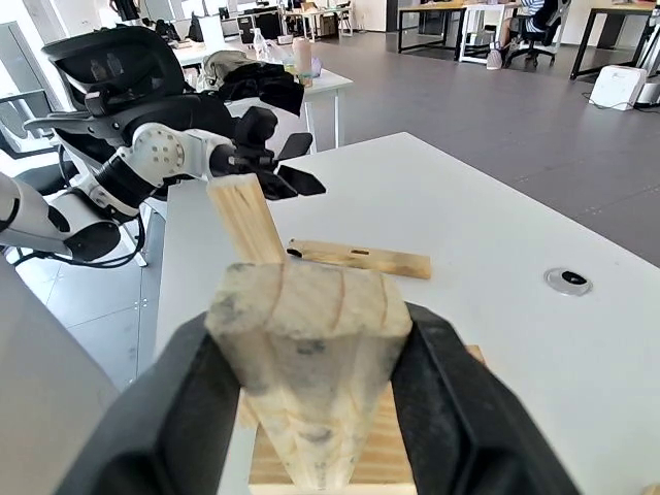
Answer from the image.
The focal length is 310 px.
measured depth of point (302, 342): 6.9 cm.
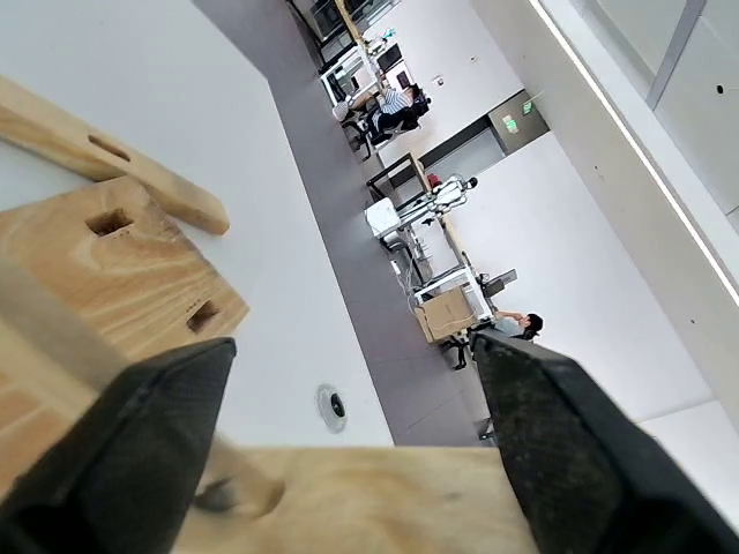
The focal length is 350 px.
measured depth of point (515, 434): 7.7 cm.
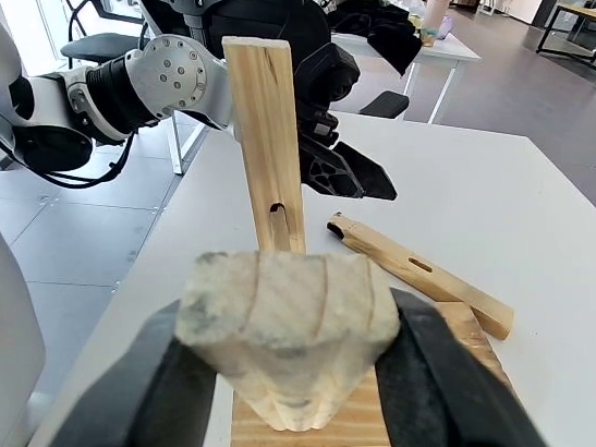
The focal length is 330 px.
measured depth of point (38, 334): 23.5 cm.
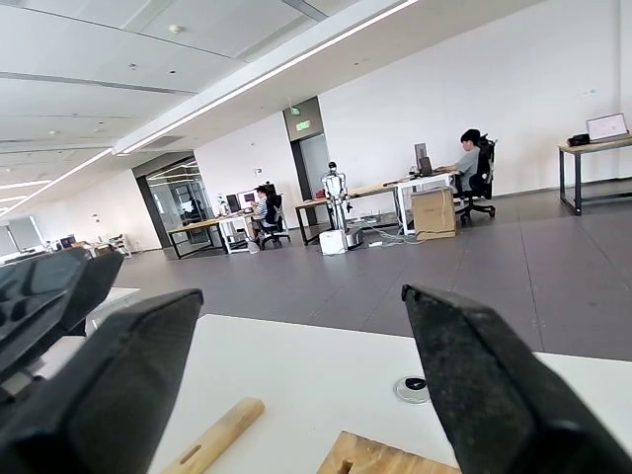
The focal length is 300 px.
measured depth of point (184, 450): 37.3 cm.
